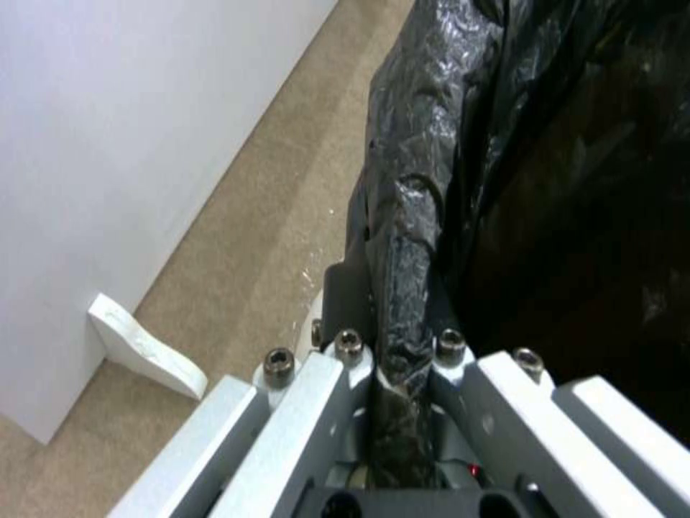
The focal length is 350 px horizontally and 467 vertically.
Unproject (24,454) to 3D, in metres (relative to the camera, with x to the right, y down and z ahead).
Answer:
(-0.396, 0.181, 0.430)

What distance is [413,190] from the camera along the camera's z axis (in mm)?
107

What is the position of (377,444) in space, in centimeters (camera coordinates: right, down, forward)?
(0.9, 3.7, 9.3)

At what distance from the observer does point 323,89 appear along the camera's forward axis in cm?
89.8

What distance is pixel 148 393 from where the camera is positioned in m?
0.490

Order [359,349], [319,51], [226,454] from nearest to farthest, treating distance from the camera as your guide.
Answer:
[226,454], [359,349], [319,51]

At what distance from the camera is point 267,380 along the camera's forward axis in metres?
0.091

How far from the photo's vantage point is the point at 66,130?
33.0cm

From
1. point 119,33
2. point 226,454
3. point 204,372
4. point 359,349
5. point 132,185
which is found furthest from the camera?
point 204,372

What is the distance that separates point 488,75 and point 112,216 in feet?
1.451

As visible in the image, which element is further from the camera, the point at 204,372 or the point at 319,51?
the point at 319,51

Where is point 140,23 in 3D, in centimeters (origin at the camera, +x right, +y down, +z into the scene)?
(-22.3, -19.2, 38.0)

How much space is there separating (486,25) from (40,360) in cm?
47.7

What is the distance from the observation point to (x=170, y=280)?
57.3 centimetres

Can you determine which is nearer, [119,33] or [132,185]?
[119,33]

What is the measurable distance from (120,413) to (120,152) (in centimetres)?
26.0

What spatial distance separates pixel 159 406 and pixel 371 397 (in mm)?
485

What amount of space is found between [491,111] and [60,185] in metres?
0.393

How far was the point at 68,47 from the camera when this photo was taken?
1.015 feet

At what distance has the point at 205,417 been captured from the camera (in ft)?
0.252

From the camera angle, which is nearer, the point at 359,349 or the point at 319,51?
the point at 359,349

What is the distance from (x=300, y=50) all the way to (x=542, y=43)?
0.859 metres

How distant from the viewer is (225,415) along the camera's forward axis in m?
0.078
